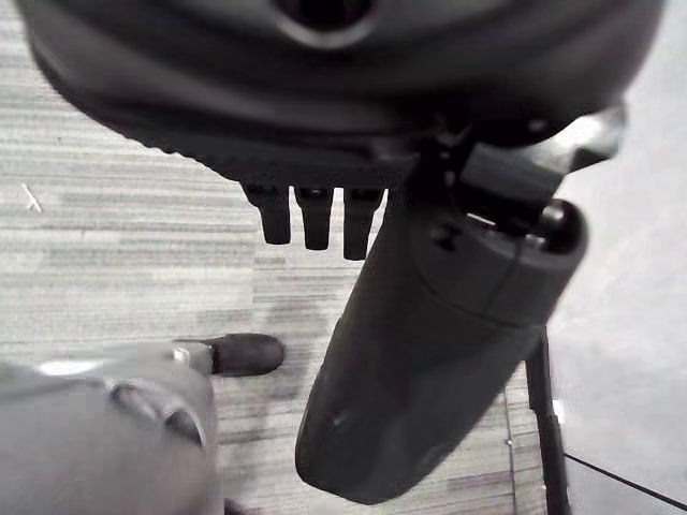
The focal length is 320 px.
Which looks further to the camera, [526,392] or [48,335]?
[526,392]

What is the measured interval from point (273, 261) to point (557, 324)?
0.60m

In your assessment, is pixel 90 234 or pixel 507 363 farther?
pixel 90 234

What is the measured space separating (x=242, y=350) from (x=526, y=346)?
0.53 m

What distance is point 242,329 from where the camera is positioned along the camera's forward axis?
1.935ft

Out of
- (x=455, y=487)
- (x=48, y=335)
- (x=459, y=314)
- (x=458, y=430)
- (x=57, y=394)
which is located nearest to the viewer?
(x=459, y=314)

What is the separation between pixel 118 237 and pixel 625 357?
90.1 centimetres

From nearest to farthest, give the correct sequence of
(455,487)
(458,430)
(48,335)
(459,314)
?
(459,314) < (458,430) < (48,335) < (455,487)

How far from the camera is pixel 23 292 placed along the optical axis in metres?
0.54

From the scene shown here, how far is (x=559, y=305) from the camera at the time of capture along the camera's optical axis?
0.68m

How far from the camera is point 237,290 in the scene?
602mm

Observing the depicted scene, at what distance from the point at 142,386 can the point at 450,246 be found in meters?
0.25

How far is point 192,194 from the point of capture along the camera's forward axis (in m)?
0.62

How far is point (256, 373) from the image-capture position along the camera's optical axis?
569 mm

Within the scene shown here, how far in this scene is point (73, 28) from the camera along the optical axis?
4.3 cm

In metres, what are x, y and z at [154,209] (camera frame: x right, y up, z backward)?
(-0.354, 0.113, -0.605)

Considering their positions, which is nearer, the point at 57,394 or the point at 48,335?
the point at 57,394

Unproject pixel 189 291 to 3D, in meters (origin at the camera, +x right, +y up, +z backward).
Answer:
(-0.280, -0.038, -0.587)

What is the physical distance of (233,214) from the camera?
2.065 ft

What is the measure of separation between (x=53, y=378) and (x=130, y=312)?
48.1 centimetres

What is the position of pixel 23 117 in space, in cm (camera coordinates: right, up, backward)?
(-59.4, 28.4, -59.1)

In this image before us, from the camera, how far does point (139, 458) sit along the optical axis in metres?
0.14

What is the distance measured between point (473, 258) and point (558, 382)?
792 mm
